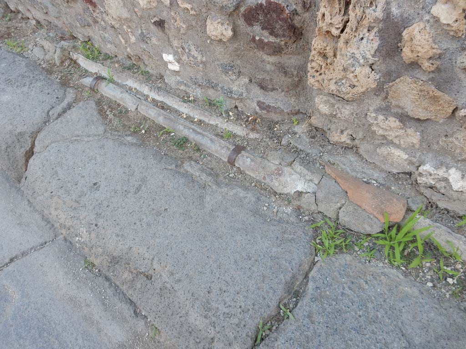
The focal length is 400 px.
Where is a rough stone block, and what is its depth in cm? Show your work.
Position in the image: (330, 197)
Edge pixels: (326, 175), (333, 219)
Size in pixels = sqrt((333 - 326)^2 + (219 - 175)^2) = 45 px
Actual size: about 16.4 cm
Depth = focal length * actual size / size in pixels = 400 * 16.4 / 45 = 145.8 cm
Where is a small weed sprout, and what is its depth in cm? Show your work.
Position in the image: (402, 240)
Edge pixels: (386, 257), (421, 206)
Size in pixels = sqrt((421 - 386)^2 + (257 - 206)^2) = 62 px
Actual size: about 20.8 cm
Depth = focal length * actual size / size in pixels = 400 * 20.8 / 62 = 134.2 cm
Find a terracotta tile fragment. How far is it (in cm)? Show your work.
Position in the image: (370, 196)
Edge pixels: (325, 170), (403, 215)
Size in pixels = sqrt((403 - 325)^2 + (215 - 170)^2) = 90 px
Actual size: about 31.4 cm
Depth = focal length * actual size / size in pixels = 400 * 31.4 / 90 = 139.6 cm
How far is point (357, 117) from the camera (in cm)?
141.5
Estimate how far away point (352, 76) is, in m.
1.332
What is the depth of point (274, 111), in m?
1.661
